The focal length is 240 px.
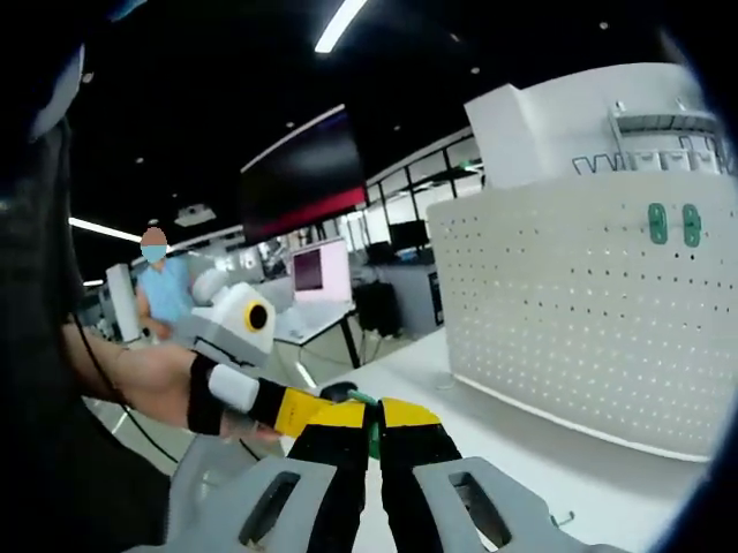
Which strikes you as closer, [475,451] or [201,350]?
[201,350]

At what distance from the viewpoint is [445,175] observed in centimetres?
373.0

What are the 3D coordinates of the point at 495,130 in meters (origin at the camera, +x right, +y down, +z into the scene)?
(1.362, -1.731, 2.077)

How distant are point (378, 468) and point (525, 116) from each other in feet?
9.729

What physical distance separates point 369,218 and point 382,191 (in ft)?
2.525

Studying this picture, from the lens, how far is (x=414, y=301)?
254.2cm

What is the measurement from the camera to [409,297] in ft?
8.482

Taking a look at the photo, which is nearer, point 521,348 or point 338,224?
point 521,348

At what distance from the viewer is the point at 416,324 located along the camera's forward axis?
2606 mm

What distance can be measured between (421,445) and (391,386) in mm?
498

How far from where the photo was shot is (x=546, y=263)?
26.8cm

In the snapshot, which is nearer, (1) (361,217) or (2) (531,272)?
(2) (531,272)

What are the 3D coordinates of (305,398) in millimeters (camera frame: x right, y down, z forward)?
(-37, 61, 120)

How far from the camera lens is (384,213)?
5359mm

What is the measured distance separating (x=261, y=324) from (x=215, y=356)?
0.063 metres

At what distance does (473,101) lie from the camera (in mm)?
2120

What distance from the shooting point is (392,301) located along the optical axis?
278.5 centimetres
